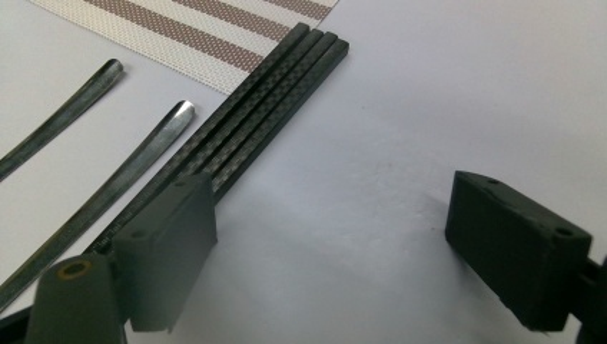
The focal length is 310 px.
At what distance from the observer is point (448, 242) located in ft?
0.326

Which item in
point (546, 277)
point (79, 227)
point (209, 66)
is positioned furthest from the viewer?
point (209, 66)

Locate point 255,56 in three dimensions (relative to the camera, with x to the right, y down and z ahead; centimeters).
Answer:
(-2.1, -5.1, 14.0)

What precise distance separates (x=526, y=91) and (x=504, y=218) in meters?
0.089

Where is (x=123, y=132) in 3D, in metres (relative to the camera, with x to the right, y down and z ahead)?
(-0.071, -0.015, 0.123)

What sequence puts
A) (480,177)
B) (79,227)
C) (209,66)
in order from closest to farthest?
(480,177) < (79,227) < (209,66)

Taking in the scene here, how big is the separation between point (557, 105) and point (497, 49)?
3.5cm

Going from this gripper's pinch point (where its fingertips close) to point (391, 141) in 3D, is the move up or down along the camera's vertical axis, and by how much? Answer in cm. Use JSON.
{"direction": "up", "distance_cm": 1.8}

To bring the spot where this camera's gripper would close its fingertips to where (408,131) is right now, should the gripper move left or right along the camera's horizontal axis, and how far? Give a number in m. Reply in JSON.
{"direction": "right", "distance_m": 0.032}

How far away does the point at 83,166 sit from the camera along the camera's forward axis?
116 mm

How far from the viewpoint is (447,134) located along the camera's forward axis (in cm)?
11.9

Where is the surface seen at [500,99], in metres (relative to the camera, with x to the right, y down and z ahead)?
(0.081, -0.029, 0.126)

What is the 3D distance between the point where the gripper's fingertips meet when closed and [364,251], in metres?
0.026

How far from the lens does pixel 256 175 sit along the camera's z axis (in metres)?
0.113

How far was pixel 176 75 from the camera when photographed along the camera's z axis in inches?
5.37

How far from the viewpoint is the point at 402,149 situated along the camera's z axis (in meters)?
0.116

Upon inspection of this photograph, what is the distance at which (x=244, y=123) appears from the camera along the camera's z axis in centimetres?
11.9

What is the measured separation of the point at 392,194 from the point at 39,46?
17.6cm

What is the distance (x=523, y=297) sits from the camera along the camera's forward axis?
6.2cm

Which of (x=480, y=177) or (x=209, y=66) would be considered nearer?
(x=480, y=177)

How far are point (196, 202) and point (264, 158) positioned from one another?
4.2cm

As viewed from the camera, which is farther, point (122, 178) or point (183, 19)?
point (183, 19)

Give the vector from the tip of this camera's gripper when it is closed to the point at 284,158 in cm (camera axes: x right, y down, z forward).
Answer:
(-1.6, -1.1, 0.3)

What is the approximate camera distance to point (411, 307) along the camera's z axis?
91 mm

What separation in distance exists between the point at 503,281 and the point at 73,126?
0.506 ft

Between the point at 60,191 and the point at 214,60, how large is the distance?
7.9 cm

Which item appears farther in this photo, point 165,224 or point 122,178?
point 122,178
